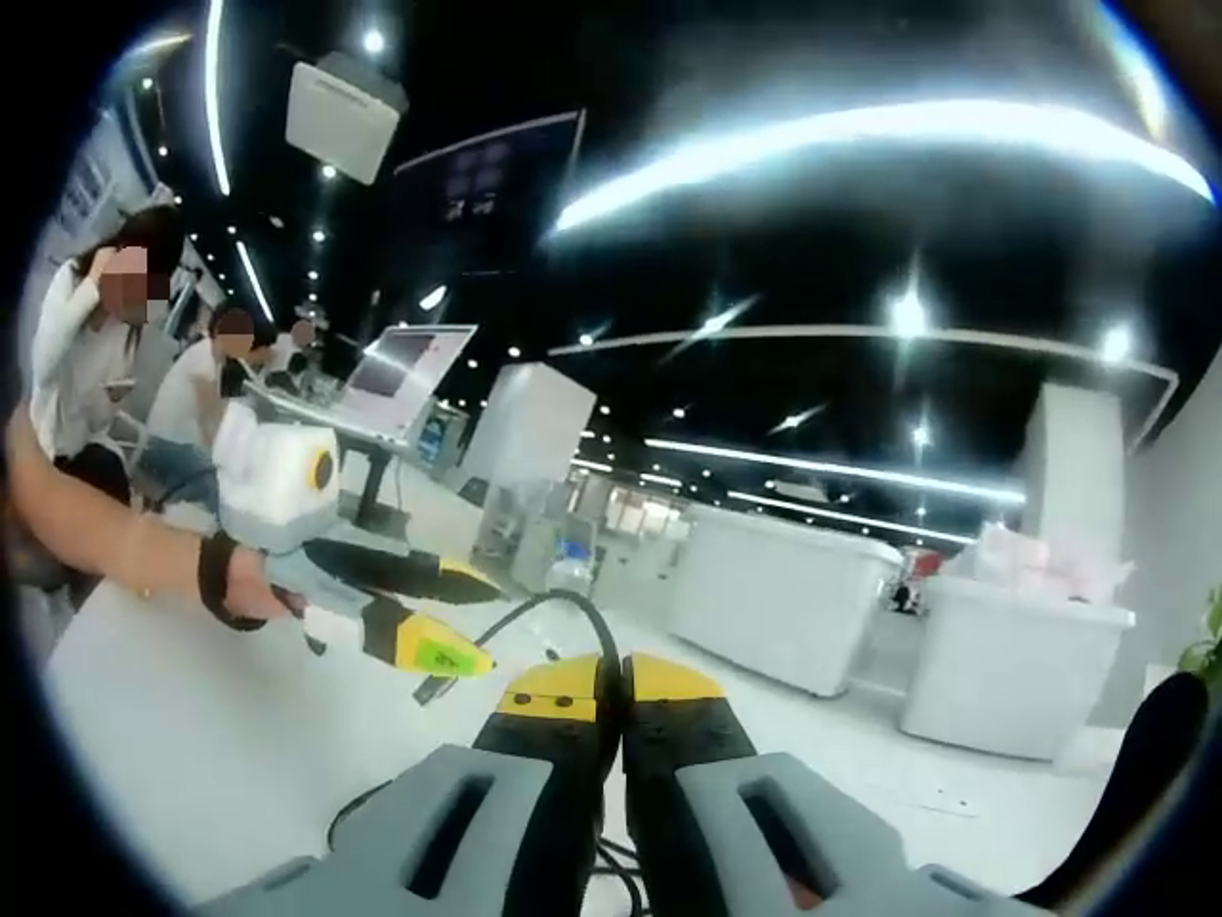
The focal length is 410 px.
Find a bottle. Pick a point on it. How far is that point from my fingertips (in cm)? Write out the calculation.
Where the fingertips would meet: at (662, 624), depth ≈ 12.8 cm
Bottle: at (569, 574), depth ≈ 51.8 cm
Forward = object depth − fingertip depth = 51.8 − 12.8 = 39.0 cm
Right of the fingertips ≈ -8.9 cm
Down from the fingertips ≈ 9.6 cm
Straight-line distance = √(forward² + right² + down²) = √(39.0² + (-8.9)² + 9.6²) = 41.1 cm
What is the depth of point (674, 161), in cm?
157.9
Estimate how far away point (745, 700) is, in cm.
48.6
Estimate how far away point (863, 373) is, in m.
3.205
